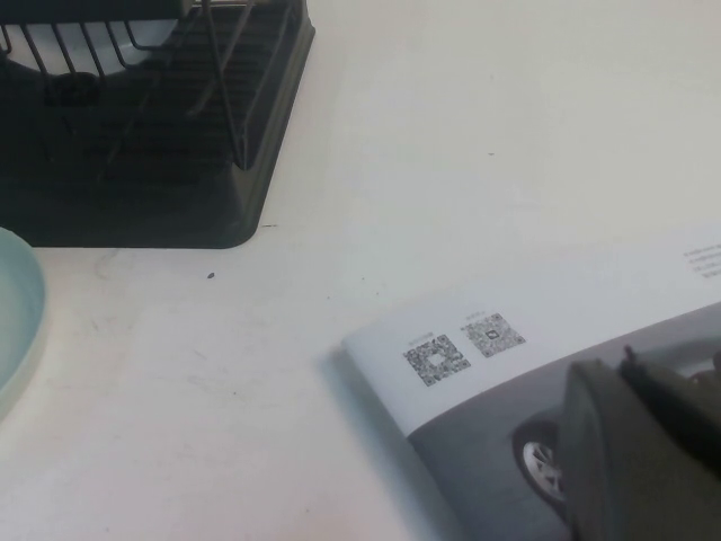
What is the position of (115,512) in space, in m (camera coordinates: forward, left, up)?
(0.244, 0.084, -0.083)

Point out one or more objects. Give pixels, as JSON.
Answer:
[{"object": "printed leaflet", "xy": [542, 371]}]

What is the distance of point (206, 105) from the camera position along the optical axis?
379 millimetres

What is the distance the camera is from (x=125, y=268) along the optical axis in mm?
349

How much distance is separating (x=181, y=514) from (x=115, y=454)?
0.132ft

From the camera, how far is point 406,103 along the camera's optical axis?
0.471 metres

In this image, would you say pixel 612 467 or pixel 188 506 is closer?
pixel 612 467

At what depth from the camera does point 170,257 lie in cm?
35.4

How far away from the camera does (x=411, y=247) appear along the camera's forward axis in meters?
0.349

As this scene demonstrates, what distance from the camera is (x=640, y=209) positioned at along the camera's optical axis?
36.2cm

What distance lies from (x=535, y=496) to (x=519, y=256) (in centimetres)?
15.2

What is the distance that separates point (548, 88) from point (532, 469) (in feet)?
1.078

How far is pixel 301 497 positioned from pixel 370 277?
122 millimetres

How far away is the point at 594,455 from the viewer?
95 mm

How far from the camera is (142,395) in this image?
285 millimetres

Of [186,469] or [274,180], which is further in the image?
[274,180]

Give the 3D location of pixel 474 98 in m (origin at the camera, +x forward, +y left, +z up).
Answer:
(0.469, -0.085, 0.124)

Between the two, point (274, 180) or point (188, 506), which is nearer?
point (188, 506)
